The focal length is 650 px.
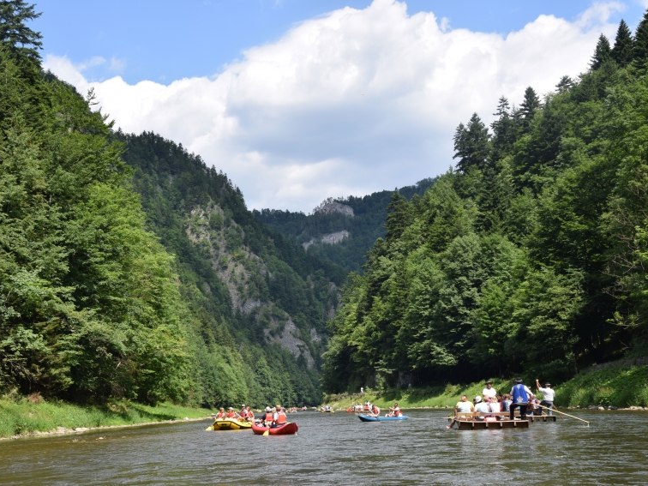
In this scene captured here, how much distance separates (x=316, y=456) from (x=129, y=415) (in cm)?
3349

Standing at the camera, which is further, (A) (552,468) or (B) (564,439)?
(B) (564,439)

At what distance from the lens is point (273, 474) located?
1949 cm

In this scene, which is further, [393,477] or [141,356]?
[141,356]

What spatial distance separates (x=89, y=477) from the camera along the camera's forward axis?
63.5 ft

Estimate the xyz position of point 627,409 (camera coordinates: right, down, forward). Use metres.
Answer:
(19.30, 10.56, 41.41)

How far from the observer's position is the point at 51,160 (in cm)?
4964

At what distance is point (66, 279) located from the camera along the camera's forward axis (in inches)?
1781

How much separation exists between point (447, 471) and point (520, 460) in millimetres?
2875

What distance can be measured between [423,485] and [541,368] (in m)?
47.8

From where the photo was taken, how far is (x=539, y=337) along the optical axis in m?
59.7

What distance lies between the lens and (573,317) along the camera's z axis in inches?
2177

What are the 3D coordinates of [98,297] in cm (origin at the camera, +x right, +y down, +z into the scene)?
(-1632, 390, 4646)

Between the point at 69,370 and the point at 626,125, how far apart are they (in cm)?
4867

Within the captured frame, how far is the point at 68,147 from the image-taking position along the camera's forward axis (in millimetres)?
52546

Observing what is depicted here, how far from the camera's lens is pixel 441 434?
3351 cm

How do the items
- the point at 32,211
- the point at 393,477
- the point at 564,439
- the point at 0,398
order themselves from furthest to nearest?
the point at 32,211 > the point at 0,398 > the point at 564,439 > the point at 393,477

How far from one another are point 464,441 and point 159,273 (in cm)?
3925

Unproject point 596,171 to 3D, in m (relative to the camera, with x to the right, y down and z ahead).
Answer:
(25.99, -6.88, 62.24)

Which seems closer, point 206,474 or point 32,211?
point 206,474

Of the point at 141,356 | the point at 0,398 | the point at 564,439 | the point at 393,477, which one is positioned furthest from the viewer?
the point at 141,356

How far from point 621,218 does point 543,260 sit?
17498 mm

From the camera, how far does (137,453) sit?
2674 centimetres
